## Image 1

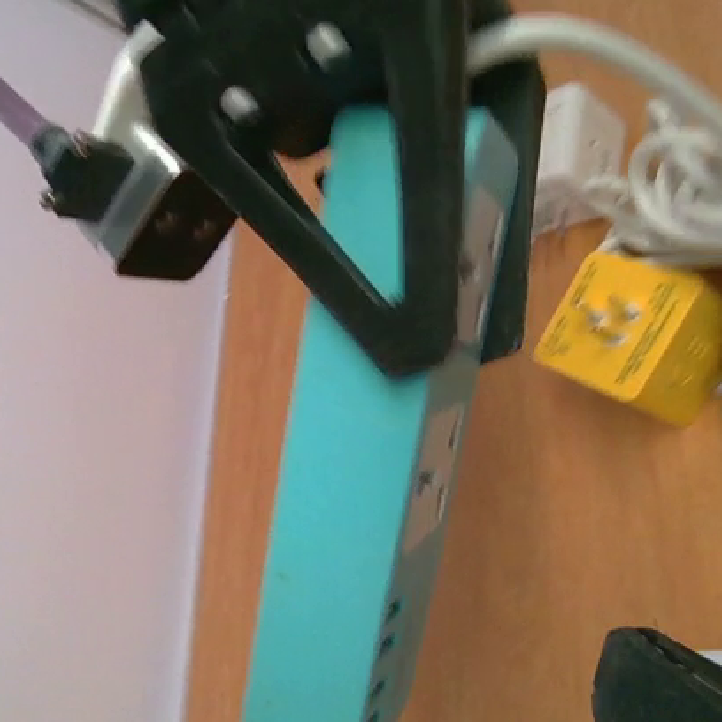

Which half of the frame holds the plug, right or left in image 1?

right

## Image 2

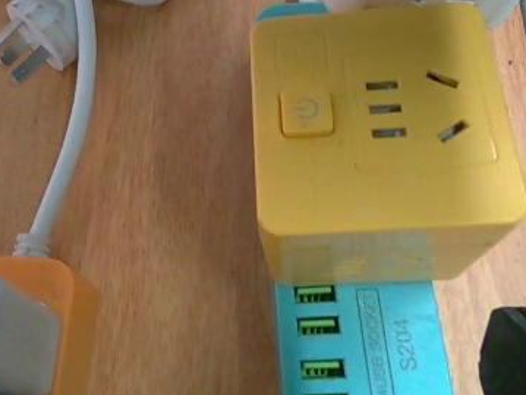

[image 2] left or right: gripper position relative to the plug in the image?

right

